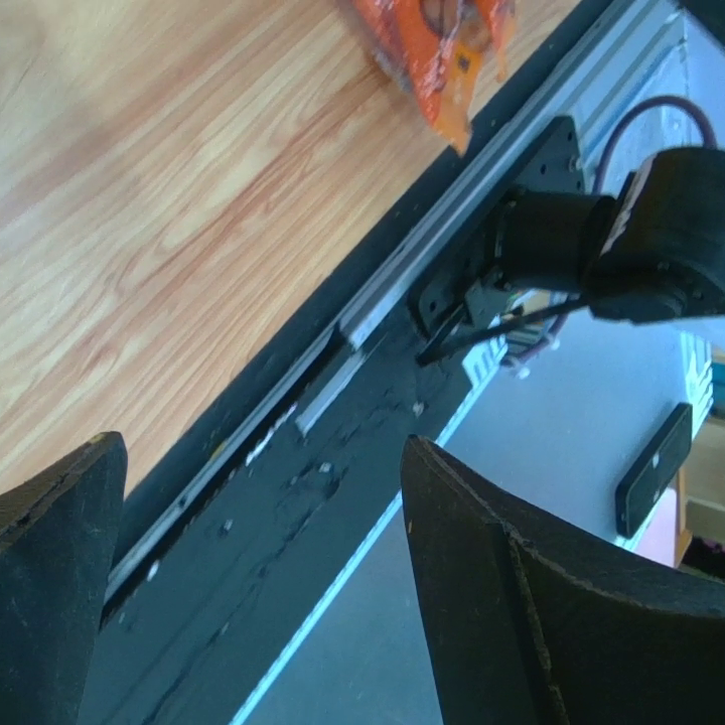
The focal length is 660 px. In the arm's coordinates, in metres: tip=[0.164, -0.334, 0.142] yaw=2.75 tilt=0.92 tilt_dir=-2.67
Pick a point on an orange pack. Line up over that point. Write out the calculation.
Orange pack: pixel (433, 36)
Going straight down, the gripper lands at: (37, 354)
Offset right in the picture ≈ 0.181 m
Offset up in the picture ≈ 0.135 m
Picture right, in the arm's axes = (cos(yaw), sin(yaw)) = (cos(2.75), sin(2.75)) = (-0.924, 0.382)
Picture up, in the arm's axes = (-sin(yaw), cos(yaw)) = (-0.382, -0.924)
Move = offset right · picture right + offset up · picture up = 0.181 · (-0.924, 0.382) + 0.135 · (-0.382, -0.924) = (-0.219, -0.056) m
New position = tip + move = (0.164, -0.334) + (-0.219, -0.056) = (-0.055, -0.390) m
Length of the move = √((-0.219)² + (-0.056)²) = 0.226 m
Already lined up (within 0.02 m)? 0.226 ≥ 0.02, so no
